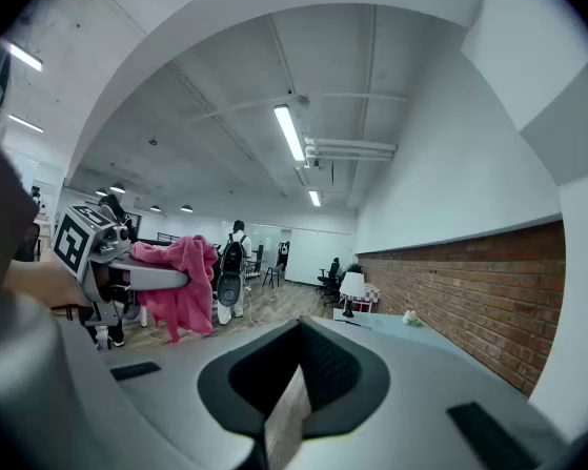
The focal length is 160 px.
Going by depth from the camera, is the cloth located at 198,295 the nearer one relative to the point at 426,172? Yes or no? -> Yes.
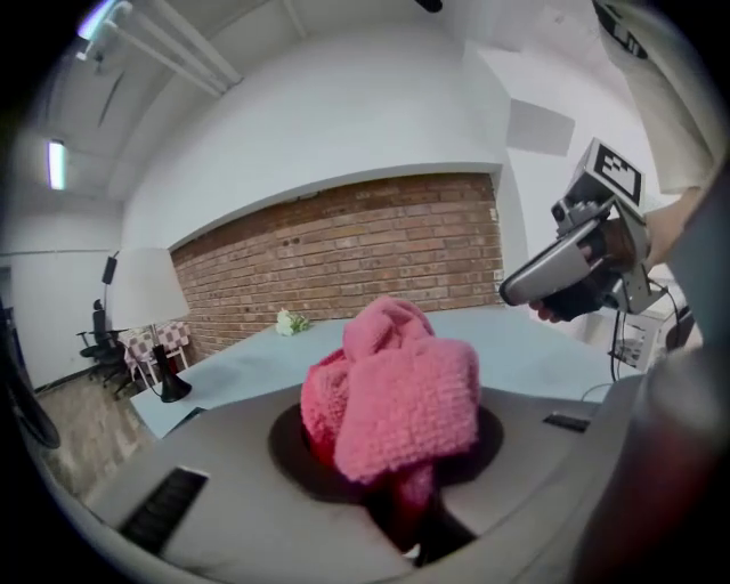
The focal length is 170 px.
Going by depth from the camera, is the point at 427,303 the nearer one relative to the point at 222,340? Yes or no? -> Yes.
